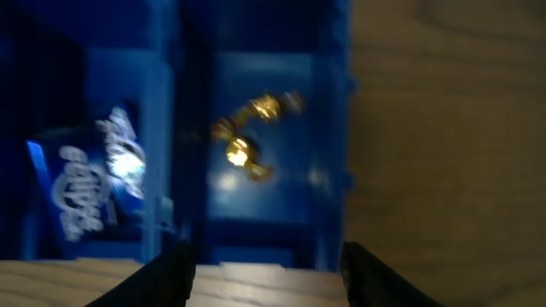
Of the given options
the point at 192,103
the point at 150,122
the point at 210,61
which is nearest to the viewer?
the point at 150,122

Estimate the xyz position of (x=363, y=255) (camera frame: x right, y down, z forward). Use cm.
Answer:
(2.8, 3.0, 8.5)

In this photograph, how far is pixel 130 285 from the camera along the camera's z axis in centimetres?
6.3

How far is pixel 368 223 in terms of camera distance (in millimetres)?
228

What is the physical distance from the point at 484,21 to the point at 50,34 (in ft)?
1.102

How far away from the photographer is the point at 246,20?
0.180 meters

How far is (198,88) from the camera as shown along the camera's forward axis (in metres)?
0.194

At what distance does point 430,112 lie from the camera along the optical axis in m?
0.231

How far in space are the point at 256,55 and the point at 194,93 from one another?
0.227 ft

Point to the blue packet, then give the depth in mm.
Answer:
(94, 184), 192 mm

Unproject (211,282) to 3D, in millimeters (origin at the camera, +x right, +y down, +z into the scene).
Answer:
(-49, 102, 225)

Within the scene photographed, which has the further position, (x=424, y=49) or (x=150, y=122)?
(x=424, y=49)

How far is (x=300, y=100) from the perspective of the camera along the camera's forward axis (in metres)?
0.228

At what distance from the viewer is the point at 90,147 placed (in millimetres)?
190

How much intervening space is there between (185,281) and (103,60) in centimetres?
21.1

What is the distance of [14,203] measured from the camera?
16.9 centimetres

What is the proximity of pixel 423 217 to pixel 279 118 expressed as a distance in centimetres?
14.4
